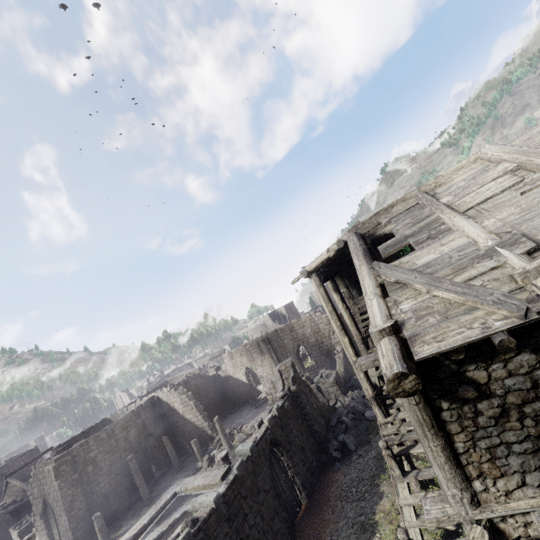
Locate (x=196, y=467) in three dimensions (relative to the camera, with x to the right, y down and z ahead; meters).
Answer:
(-6.39, 17.06, 23.38)

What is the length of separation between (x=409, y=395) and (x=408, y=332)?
1106mm

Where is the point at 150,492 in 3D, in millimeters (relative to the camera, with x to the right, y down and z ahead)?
(-10495, 19544, 23734)

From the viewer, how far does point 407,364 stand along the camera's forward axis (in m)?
4.52

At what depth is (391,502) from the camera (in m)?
10.3

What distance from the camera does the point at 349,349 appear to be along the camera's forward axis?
10.4 m

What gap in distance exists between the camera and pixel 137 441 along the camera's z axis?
26.3 metres

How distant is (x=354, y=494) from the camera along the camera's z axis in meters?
11.8

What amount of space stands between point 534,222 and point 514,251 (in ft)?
3.31

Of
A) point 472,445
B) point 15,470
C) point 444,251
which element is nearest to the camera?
point 472,445

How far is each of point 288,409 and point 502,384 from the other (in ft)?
40.0

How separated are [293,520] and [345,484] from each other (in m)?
2.82

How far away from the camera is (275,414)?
45.6ft

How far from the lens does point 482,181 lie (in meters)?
7.17

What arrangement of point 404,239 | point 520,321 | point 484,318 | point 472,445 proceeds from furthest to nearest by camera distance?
point 404,239
point 472,445
point 484,318
point 520,321

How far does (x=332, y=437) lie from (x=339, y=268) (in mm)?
10215

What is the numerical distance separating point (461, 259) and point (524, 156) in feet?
11.2

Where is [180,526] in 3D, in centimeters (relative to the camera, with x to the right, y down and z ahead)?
(-282, 807, 848)

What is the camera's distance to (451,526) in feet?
24.2

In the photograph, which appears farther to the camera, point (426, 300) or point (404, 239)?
point (404, 239)

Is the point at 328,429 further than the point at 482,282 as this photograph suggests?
Yes

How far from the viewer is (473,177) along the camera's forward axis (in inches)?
305

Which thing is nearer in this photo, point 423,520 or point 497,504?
point 497,504
